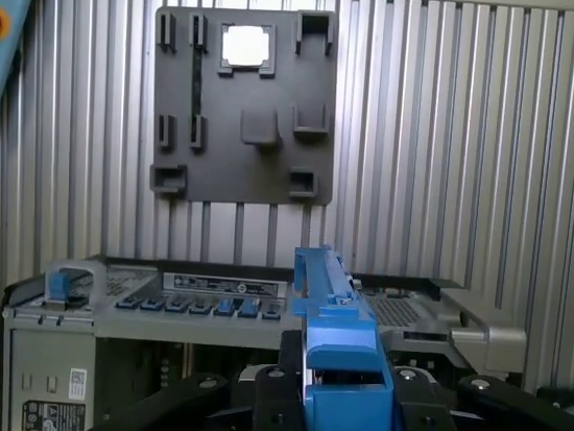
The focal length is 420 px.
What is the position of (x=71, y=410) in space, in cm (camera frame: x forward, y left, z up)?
(33.0, 17.3, -15.7)

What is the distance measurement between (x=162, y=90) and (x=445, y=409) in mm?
454

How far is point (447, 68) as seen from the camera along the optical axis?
479mm

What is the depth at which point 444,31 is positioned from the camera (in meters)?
0.478

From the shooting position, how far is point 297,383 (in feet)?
0.356

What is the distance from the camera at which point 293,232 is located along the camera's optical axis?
0.484m

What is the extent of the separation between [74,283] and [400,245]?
34.2cm

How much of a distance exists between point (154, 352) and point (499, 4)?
0.564 m

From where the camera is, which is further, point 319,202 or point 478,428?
point 319,202

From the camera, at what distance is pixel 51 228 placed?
482mm

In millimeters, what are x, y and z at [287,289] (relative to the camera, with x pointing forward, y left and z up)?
(471, -1, -84)

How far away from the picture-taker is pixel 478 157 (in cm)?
48.1

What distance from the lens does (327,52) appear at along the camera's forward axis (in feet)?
1.526

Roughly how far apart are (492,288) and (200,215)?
0.355m

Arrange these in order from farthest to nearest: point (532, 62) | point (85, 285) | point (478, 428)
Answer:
point (532, 62), point (85, 285), point (478, 428)

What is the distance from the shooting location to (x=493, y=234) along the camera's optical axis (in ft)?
1.586

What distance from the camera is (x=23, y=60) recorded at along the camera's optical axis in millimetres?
475

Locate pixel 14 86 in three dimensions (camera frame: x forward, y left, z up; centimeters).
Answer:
(47.6, 31.3, 14.8)

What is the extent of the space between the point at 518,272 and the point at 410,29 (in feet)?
1.030

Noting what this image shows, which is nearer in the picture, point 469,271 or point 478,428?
point 478,428

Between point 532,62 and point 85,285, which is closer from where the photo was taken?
point 85,285

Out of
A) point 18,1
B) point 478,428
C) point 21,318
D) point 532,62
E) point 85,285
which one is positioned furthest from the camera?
point 532,62

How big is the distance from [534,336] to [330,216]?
291mm
